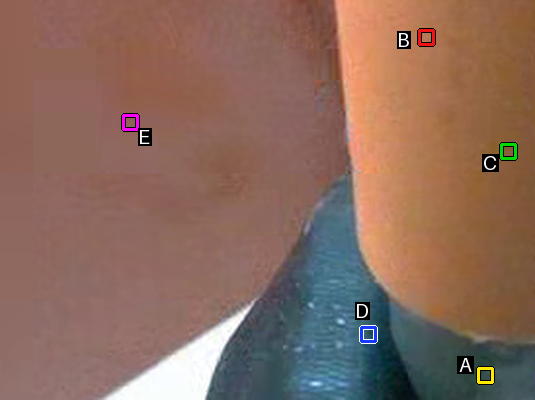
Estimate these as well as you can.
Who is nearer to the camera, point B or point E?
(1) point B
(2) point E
1
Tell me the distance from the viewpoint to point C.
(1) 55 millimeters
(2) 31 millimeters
1
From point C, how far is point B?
10 millimeters
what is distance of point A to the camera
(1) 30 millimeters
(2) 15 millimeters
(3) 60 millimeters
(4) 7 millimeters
3
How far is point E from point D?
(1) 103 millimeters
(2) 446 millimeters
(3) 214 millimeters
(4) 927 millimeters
4
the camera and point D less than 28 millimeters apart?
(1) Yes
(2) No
2
